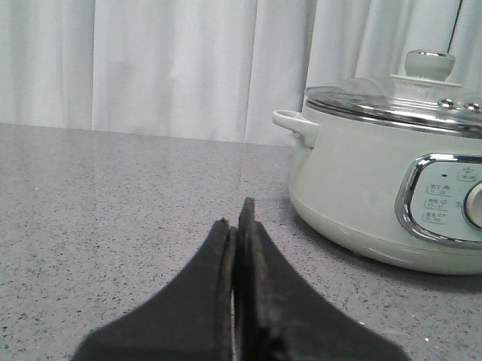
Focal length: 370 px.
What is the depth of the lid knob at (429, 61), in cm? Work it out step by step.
Physical span ≈ 2.6 cm
Opposite edges: (427, 78), (431, 51)
Span in the image = √((431 − 427)² + (78 − 51)²) = 27 px
Distance from the camera = focal length × physical span ÷ span in the image = 370 × 2.6 ÷ 27 = 35.6 cm
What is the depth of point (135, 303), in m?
0.261
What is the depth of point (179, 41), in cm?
72.4
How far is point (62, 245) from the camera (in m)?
0.326
